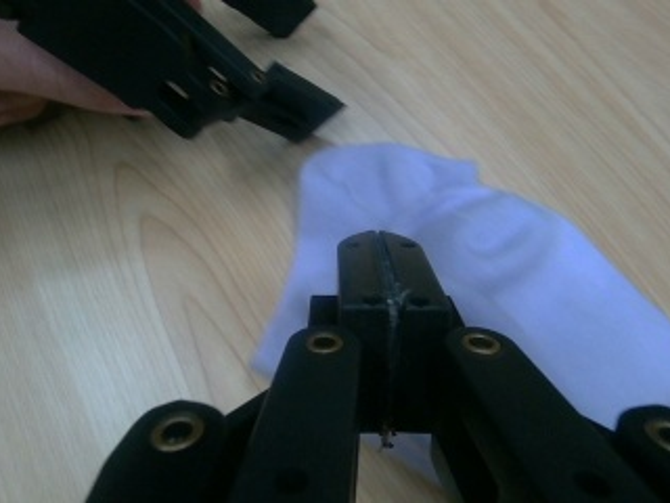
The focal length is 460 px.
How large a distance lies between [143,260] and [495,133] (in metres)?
0.158

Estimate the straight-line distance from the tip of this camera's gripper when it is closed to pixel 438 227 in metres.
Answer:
0.074

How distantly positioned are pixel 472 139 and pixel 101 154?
161 millimetres

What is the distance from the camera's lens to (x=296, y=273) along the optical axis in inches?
6.83

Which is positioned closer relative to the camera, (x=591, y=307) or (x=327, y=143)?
(x=591, y=307)

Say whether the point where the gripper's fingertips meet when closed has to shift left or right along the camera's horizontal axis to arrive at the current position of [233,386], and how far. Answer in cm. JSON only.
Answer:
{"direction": "left", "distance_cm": 4.3}

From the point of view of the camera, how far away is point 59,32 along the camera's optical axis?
0.123 metres

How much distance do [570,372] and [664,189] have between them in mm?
96

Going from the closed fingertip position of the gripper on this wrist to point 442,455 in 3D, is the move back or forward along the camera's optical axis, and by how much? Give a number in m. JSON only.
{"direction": "back", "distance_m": 0.038}

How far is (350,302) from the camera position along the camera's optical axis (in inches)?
3.15

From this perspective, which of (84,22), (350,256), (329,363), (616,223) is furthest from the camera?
(616,223)

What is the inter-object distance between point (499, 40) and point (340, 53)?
0.262ft

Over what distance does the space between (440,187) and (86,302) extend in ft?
0.473

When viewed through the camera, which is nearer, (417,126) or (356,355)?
(356,355)

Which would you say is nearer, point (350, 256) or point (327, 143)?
point (350, 256)

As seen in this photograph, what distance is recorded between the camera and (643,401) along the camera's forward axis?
0.510 ft

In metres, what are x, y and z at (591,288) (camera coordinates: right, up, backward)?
(0.096, -0.014, -0.171)

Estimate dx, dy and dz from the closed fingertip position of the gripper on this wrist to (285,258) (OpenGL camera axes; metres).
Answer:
(-0.027, 0.004, -0.064)

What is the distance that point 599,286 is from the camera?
171 millimetres

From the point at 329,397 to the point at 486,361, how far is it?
0.081 ft

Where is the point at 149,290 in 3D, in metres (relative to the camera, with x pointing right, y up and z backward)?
(-0.069, -0.015, -0.169)

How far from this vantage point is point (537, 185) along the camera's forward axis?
7.62 inches

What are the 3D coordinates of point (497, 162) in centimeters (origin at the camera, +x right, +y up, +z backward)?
(7.0, 3.8, -19.7)

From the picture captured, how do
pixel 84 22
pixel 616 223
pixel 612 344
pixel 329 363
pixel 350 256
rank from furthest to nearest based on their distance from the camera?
pixel 616 223
pixel 612 344
pixel 84 22
pixel 350 256
pixel 329 363

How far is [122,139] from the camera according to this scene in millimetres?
195

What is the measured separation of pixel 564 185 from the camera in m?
0.194

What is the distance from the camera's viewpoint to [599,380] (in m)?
0.159
